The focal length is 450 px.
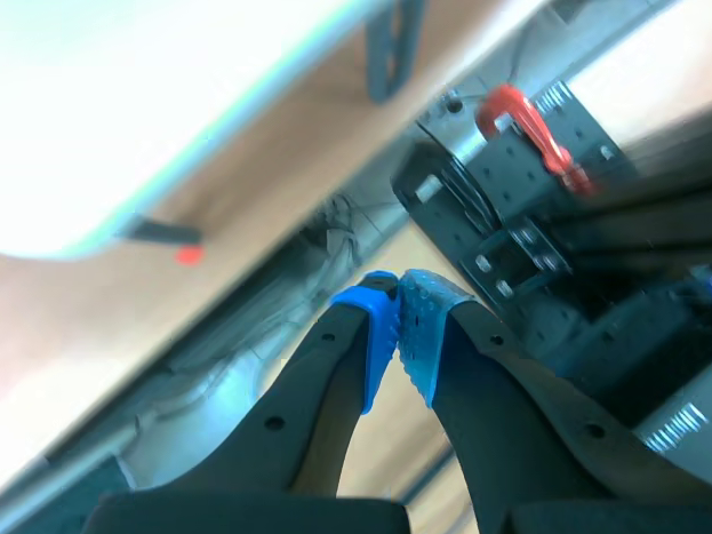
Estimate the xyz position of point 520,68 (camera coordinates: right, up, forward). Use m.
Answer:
(0.422, 0.510, 1.154)

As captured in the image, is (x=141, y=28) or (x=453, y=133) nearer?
(x=141, y=28)

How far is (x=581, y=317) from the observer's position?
0.412 m

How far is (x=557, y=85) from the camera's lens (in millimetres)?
419

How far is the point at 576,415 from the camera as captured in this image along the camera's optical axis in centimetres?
6.9

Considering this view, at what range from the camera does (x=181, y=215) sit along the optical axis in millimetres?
445

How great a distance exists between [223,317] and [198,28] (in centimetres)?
44.1

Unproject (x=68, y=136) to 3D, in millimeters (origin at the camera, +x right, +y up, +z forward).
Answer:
(-143, 65, 222)

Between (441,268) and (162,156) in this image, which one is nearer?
(162,156)

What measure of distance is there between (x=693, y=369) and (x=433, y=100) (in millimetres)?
328

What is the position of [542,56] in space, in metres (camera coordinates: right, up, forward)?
(0.476, 0.538, 1.149)

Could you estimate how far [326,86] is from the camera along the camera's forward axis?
0.444m

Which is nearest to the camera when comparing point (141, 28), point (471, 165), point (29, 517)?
point (141, 28)

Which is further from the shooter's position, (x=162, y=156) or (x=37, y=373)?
(x=37, y=373)

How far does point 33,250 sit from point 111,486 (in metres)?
1.108

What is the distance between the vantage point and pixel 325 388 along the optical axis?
78 millimetres

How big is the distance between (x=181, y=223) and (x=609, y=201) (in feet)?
1.214

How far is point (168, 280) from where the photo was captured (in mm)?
447

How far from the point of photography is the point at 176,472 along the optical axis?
1.172 metres

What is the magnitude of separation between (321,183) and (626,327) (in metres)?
0.321

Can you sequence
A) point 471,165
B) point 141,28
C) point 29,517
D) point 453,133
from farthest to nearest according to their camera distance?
1. point 453,133
2. point 29,517
3. point 471,165
4. point 141,28

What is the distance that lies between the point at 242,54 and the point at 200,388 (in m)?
1.096

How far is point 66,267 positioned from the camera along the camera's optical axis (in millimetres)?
447
